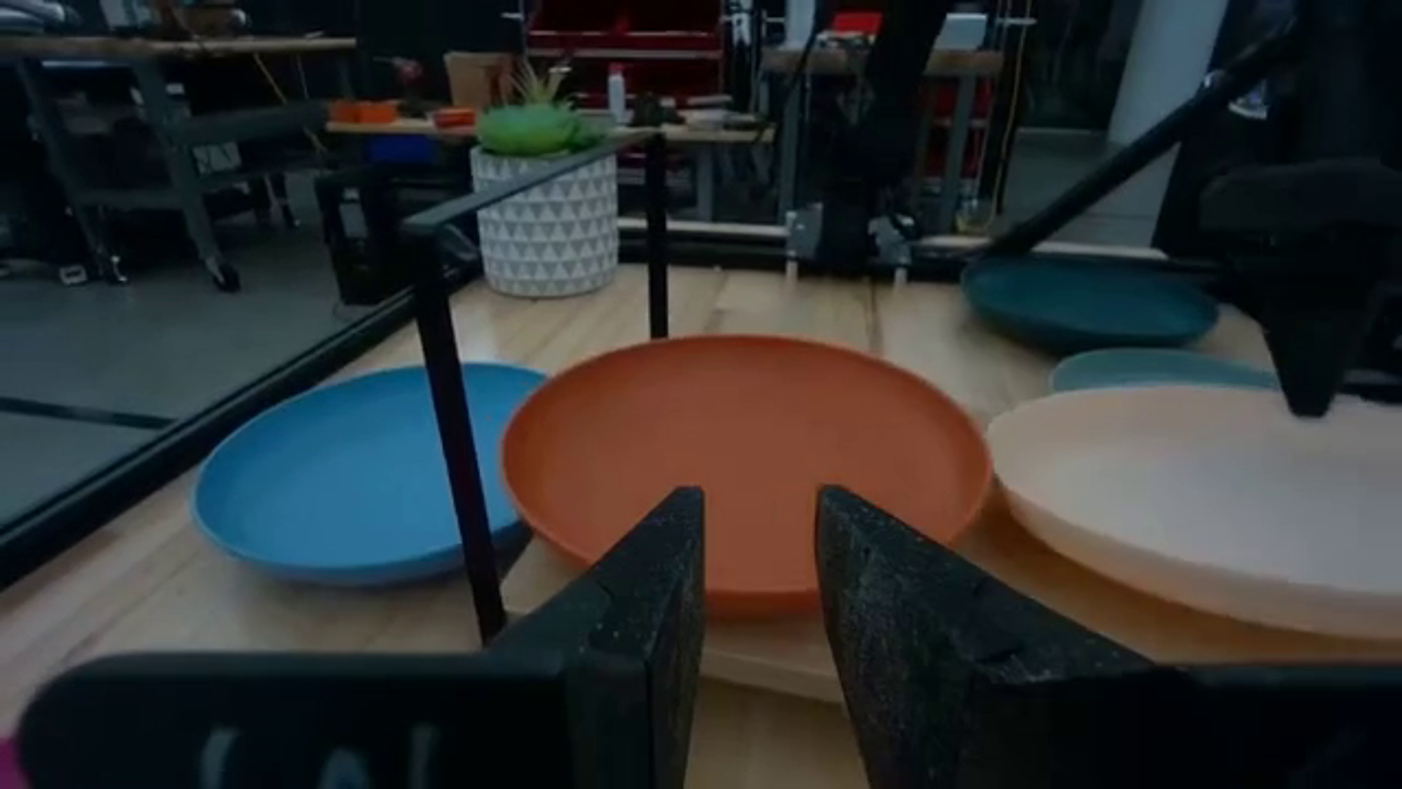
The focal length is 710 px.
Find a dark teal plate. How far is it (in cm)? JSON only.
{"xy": [1074, 305], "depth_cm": 63.9}
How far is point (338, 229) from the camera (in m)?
2.934
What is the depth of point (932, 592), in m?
0.070
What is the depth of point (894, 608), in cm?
7.3
